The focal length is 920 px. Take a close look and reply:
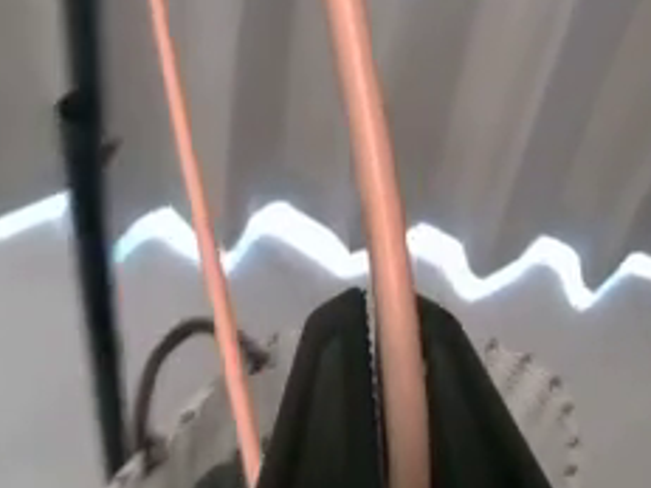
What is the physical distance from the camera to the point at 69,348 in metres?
1.32

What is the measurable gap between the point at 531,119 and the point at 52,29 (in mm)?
630

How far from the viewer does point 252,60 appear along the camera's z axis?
1217 millimetres

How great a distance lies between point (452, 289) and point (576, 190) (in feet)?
0.77

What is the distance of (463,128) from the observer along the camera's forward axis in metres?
1.31

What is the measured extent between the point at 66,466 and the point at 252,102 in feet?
1.80

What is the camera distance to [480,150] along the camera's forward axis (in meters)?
1.33

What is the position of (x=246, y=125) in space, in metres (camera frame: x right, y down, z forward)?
(-0.110, -0.160, 1.286)

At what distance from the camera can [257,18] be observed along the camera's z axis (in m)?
1.17

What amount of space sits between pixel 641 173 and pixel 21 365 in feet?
3.03

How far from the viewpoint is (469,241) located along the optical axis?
1.46 meters

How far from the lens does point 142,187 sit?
4.490 ft

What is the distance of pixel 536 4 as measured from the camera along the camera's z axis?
3.707 ft

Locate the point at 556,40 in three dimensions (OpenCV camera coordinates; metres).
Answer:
(0.280, -0.244, 1.155)

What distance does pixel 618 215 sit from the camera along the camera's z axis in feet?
4.57

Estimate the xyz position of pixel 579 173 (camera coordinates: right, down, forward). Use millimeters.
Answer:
(369, -100, 1368)

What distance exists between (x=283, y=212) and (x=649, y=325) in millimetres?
606

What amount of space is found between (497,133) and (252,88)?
342 millimetres
